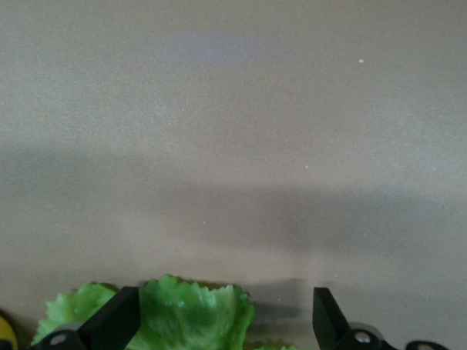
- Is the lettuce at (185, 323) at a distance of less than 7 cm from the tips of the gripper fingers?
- Yes.
